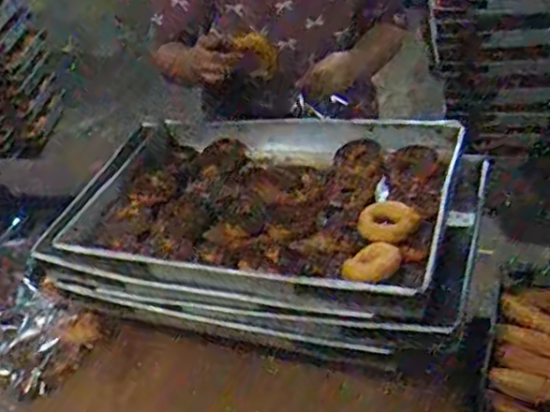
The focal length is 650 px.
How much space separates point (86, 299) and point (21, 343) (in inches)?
5.39

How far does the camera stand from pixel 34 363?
1072 mm

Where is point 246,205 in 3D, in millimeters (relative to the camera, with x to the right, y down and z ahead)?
(-48, -1, 1108)

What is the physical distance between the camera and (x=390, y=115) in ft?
3.640

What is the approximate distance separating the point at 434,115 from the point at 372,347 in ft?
1.312

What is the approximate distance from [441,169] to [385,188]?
9.9cm

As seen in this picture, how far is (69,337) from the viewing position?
1.080 m

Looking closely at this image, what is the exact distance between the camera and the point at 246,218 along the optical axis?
43.01 inches

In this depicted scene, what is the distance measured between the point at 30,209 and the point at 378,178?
774 mm

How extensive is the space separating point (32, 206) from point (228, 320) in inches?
25.29

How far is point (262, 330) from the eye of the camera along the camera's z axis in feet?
3.196

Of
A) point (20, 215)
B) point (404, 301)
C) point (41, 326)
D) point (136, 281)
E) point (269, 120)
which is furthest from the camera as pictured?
point (20, 215)

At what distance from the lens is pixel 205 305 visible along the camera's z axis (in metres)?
0.980

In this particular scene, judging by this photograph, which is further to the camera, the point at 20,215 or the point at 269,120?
the point at 20,215

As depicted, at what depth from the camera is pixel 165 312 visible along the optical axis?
40.38 inches

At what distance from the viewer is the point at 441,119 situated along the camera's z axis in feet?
3.454

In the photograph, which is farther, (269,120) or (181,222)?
(269,120)

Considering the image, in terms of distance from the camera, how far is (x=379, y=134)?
115.9 centimetres

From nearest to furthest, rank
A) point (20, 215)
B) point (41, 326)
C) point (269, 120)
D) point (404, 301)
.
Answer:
1. point (404, 301)
2. point (41, 326)
3. point (269, 120)
4. point (20, 215)

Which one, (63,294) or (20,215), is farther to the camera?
(20,215)

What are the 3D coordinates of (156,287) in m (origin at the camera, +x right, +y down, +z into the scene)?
(-0.181, 0.125, 0.986)

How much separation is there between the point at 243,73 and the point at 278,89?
0.236 ft

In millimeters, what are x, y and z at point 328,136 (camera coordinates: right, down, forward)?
(100, -131, 1213)
